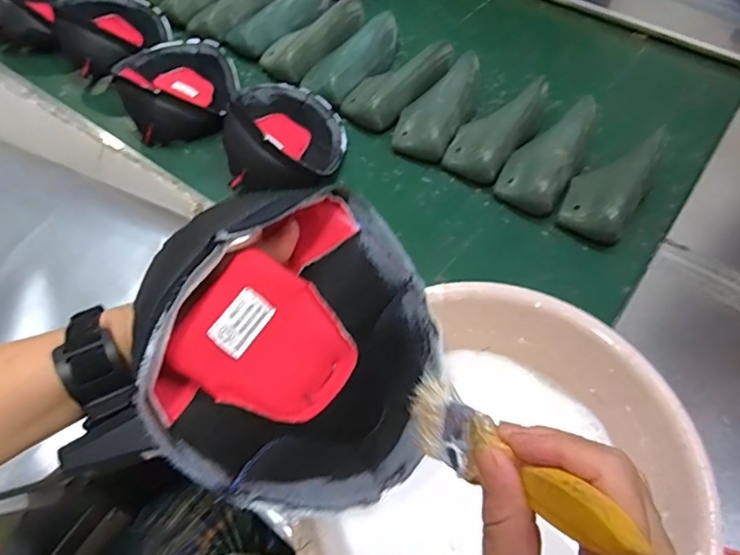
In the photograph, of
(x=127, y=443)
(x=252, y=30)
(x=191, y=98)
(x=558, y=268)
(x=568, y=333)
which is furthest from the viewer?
(x=252, y=30)

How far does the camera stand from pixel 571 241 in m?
0.72

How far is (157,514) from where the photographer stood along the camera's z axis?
0.55 meters

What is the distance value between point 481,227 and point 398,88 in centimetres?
27.1

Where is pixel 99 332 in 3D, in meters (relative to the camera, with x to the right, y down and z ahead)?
(-0.168, 0.034, 0.325)

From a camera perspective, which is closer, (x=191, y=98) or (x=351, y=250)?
(x=351, y=250)

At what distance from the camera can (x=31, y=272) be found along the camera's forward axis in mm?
625

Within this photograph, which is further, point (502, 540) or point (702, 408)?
point (702, 408)

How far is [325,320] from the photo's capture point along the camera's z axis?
12.71 inches

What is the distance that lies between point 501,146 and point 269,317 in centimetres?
55.4

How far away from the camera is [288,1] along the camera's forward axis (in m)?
0.94

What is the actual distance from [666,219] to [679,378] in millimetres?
259

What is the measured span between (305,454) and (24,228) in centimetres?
55.1

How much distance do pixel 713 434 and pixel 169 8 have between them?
3.596ft

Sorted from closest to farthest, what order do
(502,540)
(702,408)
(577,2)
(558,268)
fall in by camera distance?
1. (502,540)
2. (702,408)
3. (558,268)
4. (577,2)

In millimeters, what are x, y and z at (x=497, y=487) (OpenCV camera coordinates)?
(52, 86, 214)

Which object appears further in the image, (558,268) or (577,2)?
(577,2)

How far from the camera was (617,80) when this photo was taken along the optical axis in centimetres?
92.7

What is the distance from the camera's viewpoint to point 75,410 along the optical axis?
1.081 feet

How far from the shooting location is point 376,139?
840 millimetres

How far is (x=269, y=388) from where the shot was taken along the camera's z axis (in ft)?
1.02

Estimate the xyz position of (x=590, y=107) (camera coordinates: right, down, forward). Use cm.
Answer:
(32.1, -24.7, 76.2)

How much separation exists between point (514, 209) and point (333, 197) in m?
0.48
